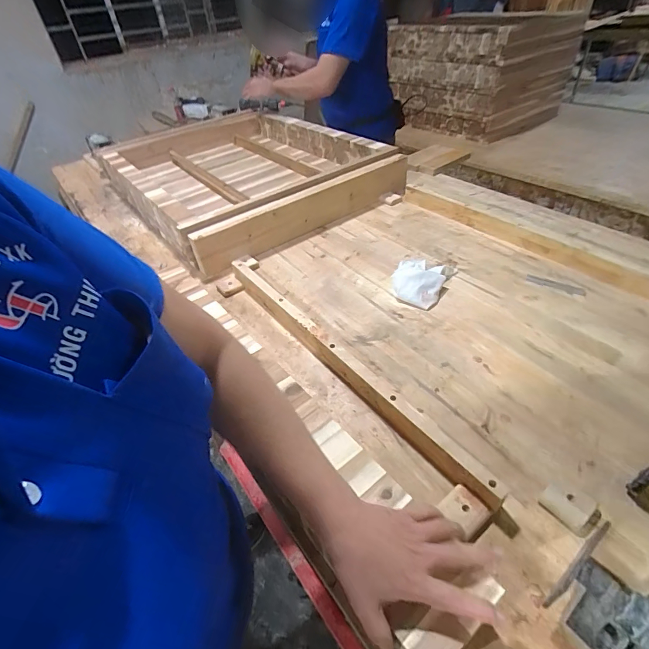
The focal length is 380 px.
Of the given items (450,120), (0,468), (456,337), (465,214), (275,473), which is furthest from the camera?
(450,120)

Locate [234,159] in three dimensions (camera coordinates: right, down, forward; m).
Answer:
(-0.338, -0.619, 1.433)

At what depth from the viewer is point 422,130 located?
7.243 ft

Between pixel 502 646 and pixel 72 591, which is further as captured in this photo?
pixel 502 646

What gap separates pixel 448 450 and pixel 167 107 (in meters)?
2.70

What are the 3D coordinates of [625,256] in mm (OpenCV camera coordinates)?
(691, -157, 875)

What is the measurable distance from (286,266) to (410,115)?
1690mm

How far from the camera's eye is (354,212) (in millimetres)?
1090

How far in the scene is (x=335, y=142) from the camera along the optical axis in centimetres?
125.7

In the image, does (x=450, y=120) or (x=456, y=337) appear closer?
(x=456, y=337)

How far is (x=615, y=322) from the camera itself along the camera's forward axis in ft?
2.35

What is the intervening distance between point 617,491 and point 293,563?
0.92 metres

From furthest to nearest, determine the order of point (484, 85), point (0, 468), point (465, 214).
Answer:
point (484, 85) > point (465, 214) > point (0, 468)

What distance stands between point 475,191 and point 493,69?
1100mm

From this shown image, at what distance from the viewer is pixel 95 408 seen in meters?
0.20

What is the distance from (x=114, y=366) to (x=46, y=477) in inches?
2.61

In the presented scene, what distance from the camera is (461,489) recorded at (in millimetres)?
497

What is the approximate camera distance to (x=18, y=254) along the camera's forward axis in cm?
19.3

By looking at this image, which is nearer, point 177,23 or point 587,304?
point 587,304

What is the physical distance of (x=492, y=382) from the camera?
2.109 ft

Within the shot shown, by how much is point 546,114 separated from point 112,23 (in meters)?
2.52

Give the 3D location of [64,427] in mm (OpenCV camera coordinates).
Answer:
(-125, 50, 184)

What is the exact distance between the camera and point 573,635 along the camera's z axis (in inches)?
15.42
